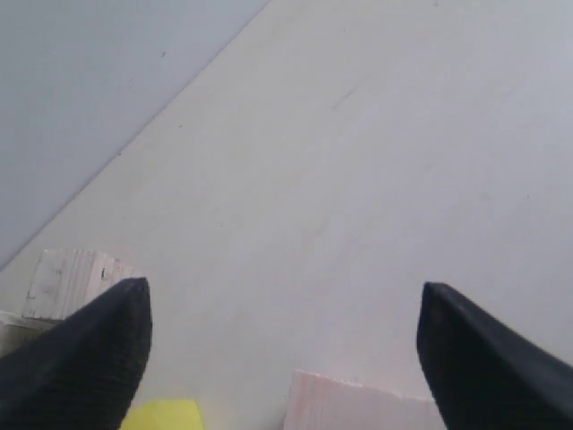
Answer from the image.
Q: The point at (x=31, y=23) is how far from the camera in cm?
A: 30.5 cm
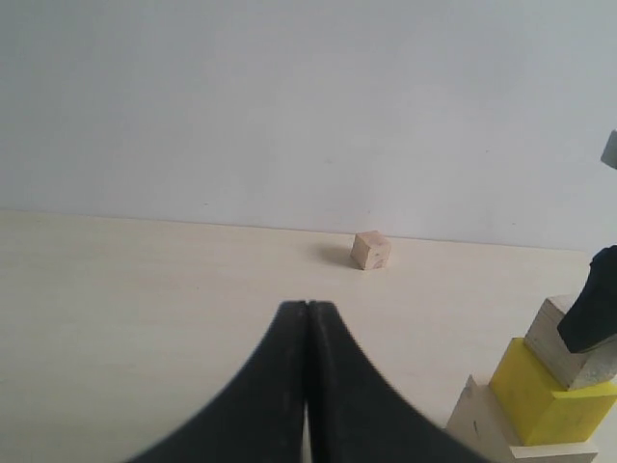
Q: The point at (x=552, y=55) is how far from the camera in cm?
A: 64.7 cm
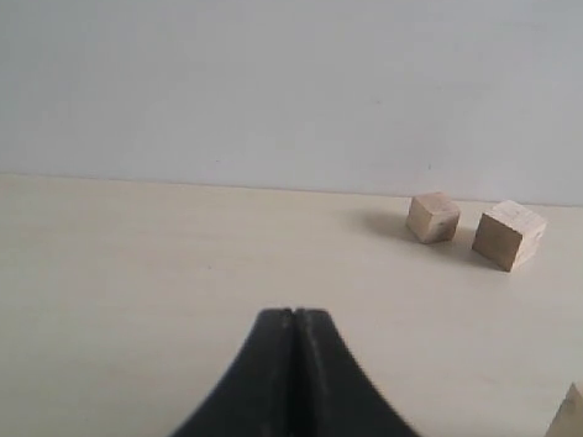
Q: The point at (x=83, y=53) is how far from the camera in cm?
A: 62.5 cm
